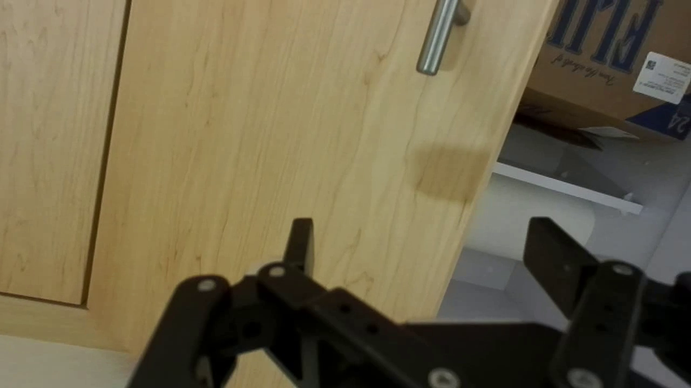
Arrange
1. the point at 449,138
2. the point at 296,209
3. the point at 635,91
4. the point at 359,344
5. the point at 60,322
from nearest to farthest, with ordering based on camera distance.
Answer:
1. the point at 359,344
2. the point at 449,138
3. the point at 296,209
4. the point at 60,322
5. the point at 635,91

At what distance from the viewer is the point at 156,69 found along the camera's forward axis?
36.6 cm

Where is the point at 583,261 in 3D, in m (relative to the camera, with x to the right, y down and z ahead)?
(0.075, 0.021, 0.126)

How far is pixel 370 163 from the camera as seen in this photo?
0.266m

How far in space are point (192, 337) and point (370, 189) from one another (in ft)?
0.624

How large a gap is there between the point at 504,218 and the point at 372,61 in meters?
0.478

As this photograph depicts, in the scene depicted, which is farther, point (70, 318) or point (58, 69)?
point (70, 318)

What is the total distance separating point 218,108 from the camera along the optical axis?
0.330 meters

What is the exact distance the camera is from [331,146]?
27.9 centimetres

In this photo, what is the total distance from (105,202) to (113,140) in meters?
0.067

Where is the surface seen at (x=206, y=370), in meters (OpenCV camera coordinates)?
(-0.029, 0.036, 0.081)

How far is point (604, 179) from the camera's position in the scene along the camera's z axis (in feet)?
2.232

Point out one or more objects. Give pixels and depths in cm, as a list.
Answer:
- cabinet (662, 189): 58.8 cm
- door (290, 140): 29.6 cm
- handle (439, 40): 20.7 cm

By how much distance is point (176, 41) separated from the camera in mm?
350

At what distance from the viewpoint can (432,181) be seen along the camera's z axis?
0.247 metres

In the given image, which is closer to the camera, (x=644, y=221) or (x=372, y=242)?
(x=372, y=242)

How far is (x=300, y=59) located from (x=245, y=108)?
64mm

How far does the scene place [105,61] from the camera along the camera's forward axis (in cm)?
39.9
